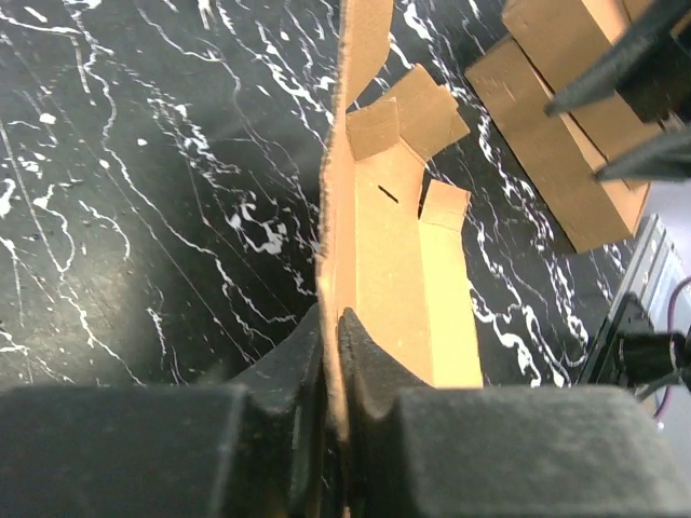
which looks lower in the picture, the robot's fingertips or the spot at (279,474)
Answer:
the spot at (279,474)
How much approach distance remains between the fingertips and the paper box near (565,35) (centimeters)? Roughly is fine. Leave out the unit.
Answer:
34
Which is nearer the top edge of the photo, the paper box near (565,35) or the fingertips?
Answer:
the paper box near (565,35)
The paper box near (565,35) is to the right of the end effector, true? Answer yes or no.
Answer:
yes
